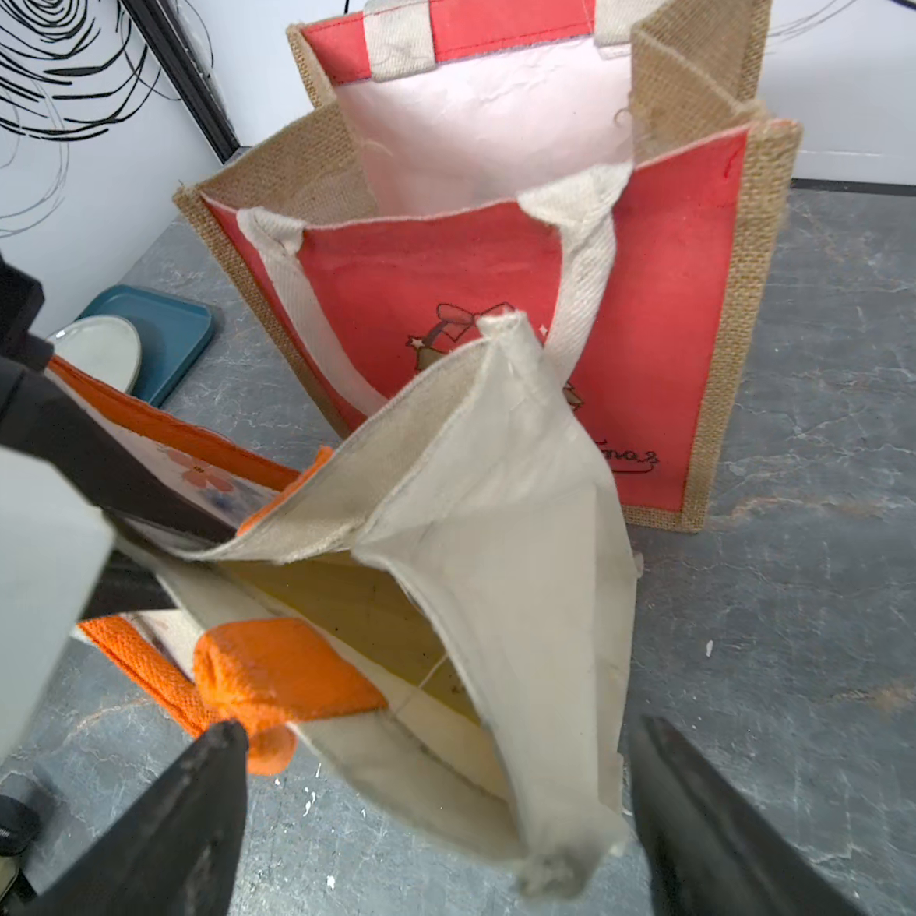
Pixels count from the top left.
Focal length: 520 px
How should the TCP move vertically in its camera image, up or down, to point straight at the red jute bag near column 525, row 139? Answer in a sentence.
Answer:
In my own camera frame, to point at the red jute bag near column 525, row 139 I have to go up.
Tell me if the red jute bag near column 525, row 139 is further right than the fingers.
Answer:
yes
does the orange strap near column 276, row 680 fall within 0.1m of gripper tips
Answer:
yes
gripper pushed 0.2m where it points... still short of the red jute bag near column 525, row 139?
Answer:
yes
